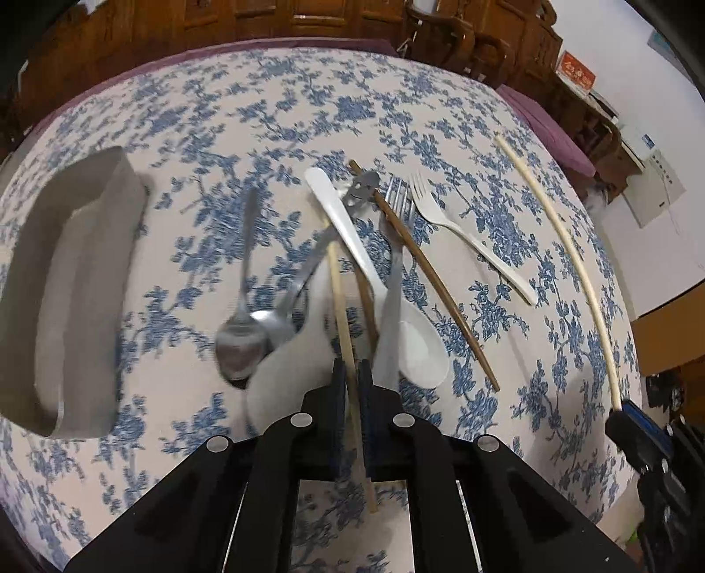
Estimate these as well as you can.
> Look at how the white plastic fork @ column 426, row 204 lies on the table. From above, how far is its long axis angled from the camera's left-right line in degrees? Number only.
49
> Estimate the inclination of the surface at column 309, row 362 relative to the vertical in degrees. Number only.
84
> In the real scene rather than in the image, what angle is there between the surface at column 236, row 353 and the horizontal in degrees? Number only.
1
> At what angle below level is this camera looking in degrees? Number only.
64
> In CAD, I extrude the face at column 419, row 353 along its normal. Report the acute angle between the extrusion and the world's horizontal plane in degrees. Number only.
89
